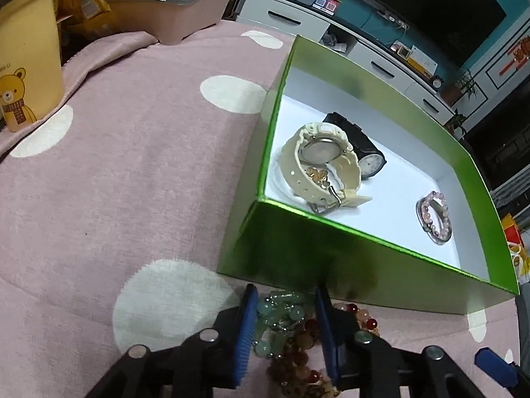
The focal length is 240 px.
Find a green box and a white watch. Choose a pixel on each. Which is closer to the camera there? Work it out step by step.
Green box: at (275, 242), depth ≈ 8.7 cm
White watch: at (316, 143), depth ≈ 16.5 cm
Depths: 8.7 < 16.5
Closer to the camera: green box
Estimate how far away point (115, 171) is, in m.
0.122
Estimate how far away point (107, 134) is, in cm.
12.8
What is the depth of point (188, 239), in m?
0.127
